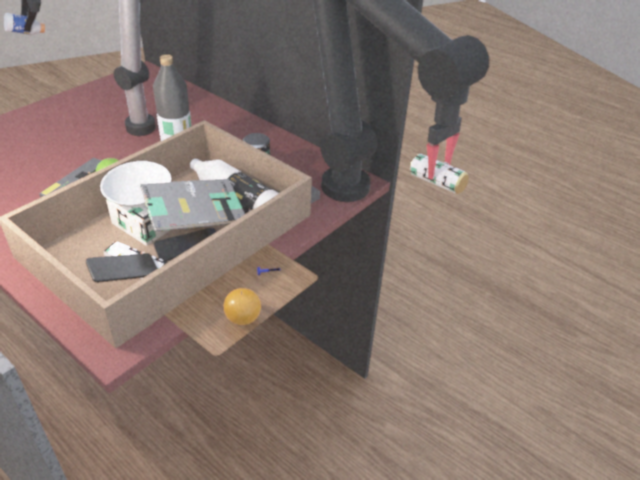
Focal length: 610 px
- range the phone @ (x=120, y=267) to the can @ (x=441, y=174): 0.7m
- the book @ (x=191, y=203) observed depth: 1.4m
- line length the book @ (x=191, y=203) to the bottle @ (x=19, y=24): 1.0m
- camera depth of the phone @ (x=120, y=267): 1.3m
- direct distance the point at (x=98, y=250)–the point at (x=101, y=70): 3.1m
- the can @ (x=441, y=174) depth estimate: 1.4m
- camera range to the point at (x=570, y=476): 2.0m
